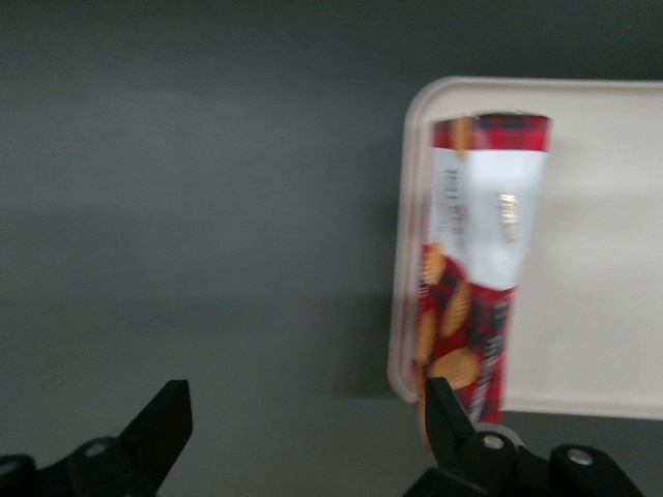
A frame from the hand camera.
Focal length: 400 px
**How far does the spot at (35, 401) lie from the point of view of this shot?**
0.381 m.

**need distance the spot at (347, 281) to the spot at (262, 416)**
0.154 m.

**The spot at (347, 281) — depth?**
0.332 m.

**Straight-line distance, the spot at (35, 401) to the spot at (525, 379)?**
0.451 m.

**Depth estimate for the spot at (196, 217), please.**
0.327 m.

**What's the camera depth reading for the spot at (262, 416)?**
0.370 m.

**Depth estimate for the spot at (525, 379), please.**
0.341 m.

